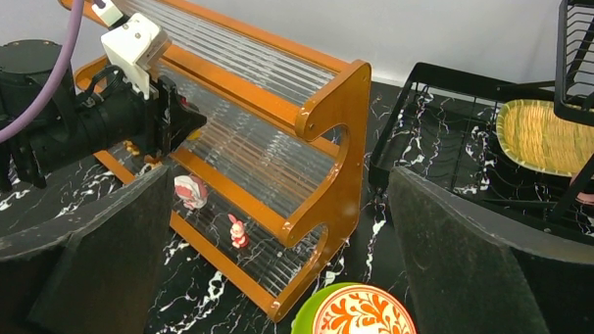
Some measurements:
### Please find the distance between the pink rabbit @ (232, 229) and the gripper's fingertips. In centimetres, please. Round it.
41 cm

